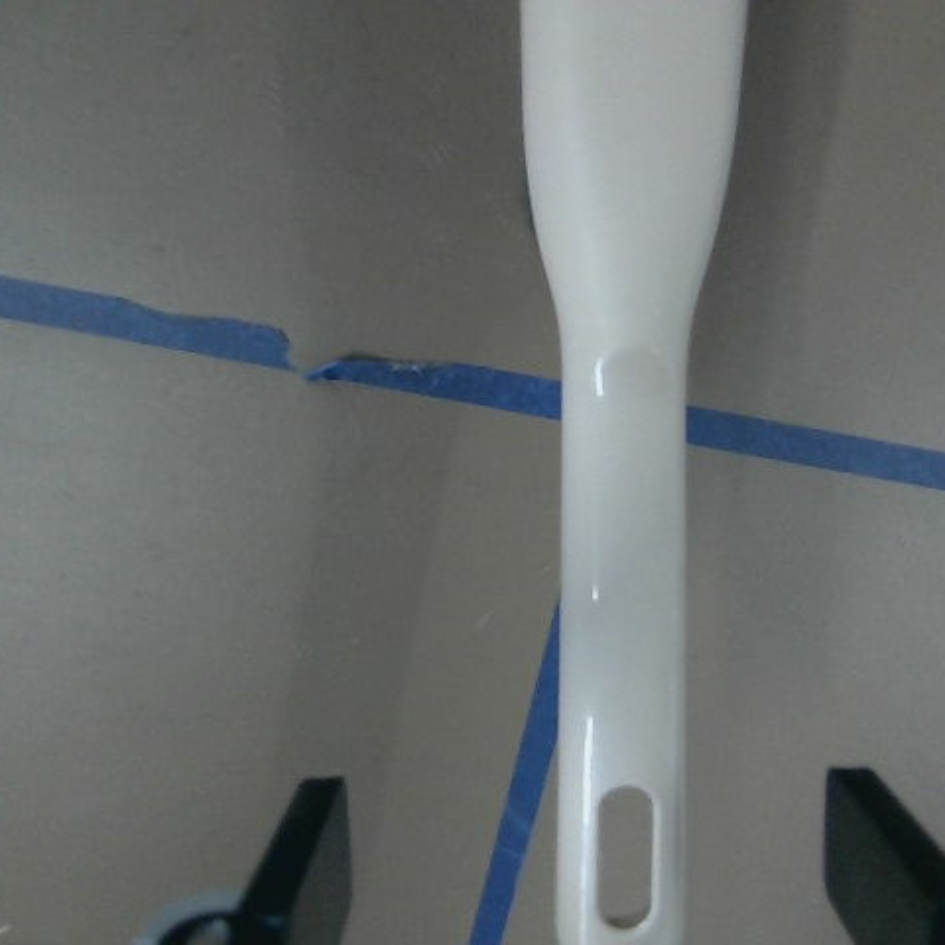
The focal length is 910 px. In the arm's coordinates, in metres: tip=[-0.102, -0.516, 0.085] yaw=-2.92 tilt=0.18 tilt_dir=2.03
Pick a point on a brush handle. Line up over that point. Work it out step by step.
Brush handle: pixel (630, 79)
Spot straight below the gripper: (581, 797)
Error right in the picture: about 0.011 m
Error up in the picture: about 0.122 m
Picture right, in the arm's axes = (cos(yaw), sin(yaw)) = (cos(-2.92), sin(-2.92)) = (-0.976, -0.220)
Picture up, in the arm's axes = (-sin(yaw), cos(yaw)) = (0.220, -0.976)
Move = error right * picture right + error up * picture up = 0.011 * (-0.976, -0.220) + 0.122 * (0.220, -0.976) = (0.016, -0.121) m
New position = tip + move = (-0.102, -0.516) + (0.016, -0.121) = (-0.086, -0.637) m
Length of the move = sqrt(0.016^2 + (-0.121)^2) = 0.122 m
Lined up already (within 0.02 m)? 0.122 >= 0.02, so no
